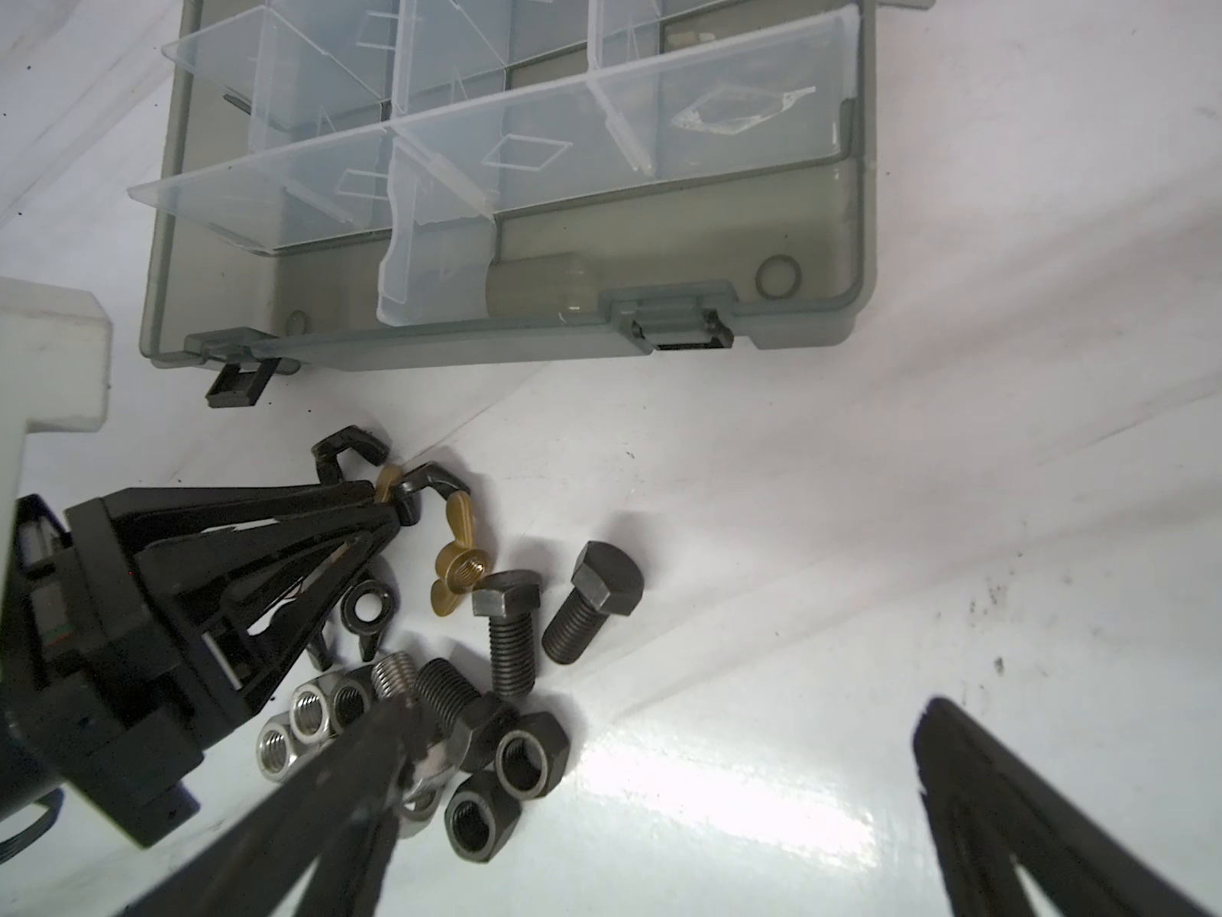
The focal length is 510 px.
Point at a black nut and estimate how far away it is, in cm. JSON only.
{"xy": [483, 813], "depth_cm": 19.5}
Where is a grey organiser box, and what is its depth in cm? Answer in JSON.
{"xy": [473, 179], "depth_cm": 19.8}
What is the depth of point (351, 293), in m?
0.251
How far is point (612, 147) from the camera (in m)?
0.176
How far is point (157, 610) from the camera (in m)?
0.147
